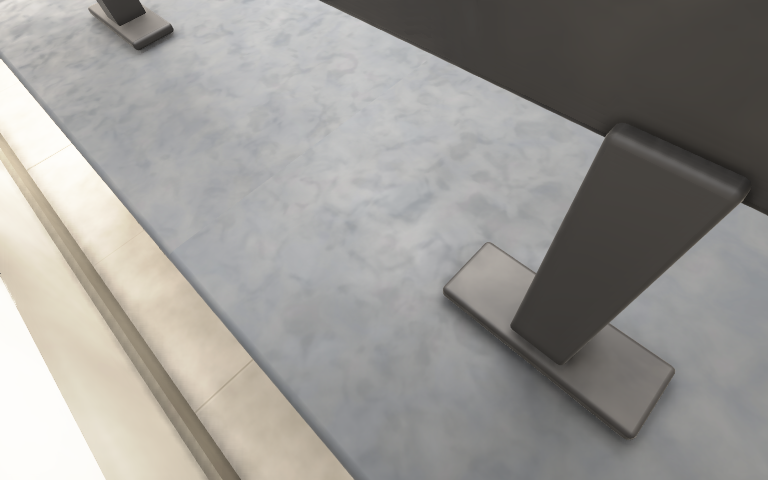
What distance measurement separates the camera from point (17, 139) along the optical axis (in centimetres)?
158.0

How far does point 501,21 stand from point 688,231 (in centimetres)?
11.2

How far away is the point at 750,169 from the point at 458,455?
0.866 feet

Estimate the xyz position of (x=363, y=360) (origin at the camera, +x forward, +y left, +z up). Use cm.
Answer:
(35.3, 1.8, -10.6)

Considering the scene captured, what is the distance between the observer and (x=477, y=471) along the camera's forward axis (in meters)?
0.302

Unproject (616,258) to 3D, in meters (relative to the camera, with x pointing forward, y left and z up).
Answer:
(0.195, -0.113, -0.009)

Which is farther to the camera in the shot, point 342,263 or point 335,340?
point 342,263

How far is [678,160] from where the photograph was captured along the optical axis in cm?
14.6

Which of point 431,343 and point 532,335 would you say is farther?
point 431,343

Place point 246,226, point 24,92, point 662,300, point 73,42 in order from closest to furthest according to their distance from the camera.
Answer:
point 662,300, point 246,226, point 73,42, point 24,92

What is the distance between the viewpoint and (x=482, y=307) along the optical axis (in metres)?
0.350

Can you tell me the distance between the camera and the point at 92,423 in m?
0.615

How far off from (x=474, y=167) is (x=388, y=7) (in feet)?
0.889

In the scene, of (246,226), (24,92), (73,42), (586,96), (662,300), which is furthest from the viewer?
(24,92)

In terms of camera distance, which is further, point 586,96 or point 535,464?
point 535,464

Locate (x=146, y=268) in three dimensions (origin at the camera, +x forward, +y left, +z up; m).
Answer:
(1.206, 0.711, -0.085)

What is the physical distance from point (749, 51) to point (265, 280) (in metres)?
0.377

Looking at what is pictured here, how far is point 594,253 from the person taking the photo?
0.204 m

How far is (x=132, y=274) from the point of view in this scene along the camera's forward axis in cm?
119.9

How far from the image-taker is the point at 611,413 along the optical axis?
0.298 metres

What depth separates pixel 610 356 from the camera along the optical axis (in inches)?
12.57

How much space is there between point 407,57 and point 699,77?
0.496m
